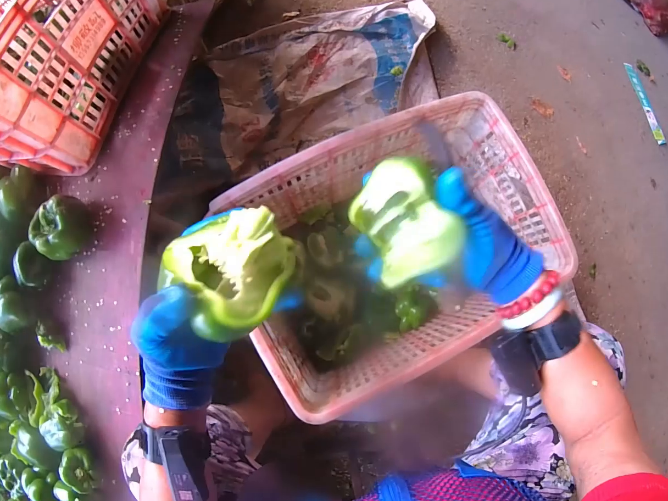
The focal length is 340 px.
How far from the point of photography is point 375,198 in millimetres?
269

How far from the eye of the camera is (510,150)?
0.506 metres

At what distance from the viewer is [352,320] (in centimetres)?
67.8

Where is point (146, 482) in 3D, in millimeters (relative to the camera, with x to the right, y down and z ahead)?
(-185, 209, 227)

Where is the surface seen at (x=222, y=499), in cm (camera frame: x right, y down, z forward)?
(-12.9, 26.3, 27.9)

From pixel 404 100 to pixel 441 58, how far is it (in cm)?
22.3

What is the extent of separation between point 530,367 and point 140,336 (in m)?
0.333

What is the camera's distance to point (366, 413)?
702 millimetres

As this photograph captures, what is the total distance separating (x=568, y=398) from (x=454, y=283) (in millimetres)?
165

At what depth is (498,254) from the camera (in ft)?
0.855

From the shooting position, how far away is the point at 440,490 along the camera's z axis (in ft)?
0.780

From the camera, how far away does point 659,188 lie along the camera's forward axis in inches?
31.82

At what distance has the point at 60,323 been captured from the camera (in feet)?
1.241

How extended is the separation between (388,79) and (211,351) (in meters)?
0.787

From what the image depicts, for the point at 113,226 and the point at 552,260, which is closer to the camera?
the point at 113,226

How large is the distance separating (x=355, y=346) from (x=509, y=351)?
42.9cm

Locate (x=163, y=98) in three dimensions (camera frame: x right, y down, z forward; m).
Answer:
(-0.254, -0.232, 0.422)

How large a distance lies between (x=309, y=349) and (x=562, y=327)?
511 mm

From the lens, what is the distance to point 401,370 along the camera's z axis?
1.486 ft
